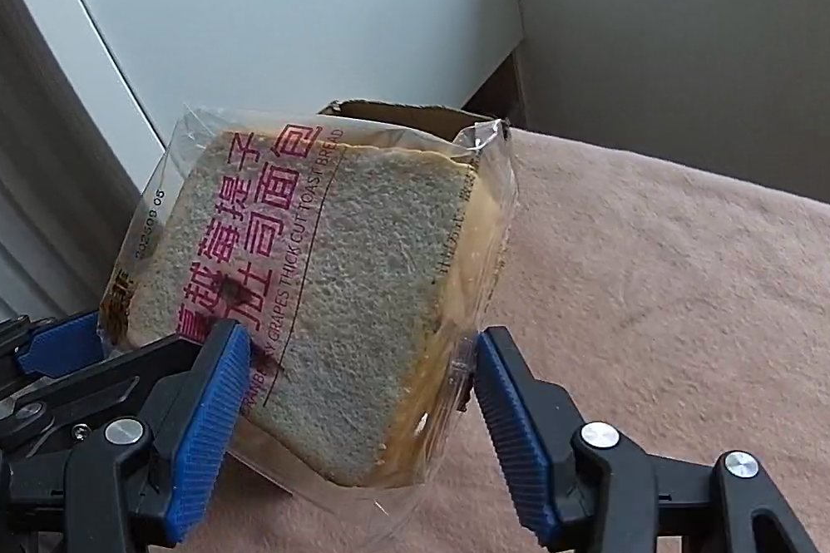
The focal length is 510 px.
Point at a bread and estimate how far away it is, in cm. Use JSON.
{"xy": [373, 265], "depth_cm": 10.7}
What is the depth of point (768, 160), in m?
0.61
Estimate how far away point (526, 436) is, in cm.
7.6
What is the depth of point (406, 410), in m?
0.10
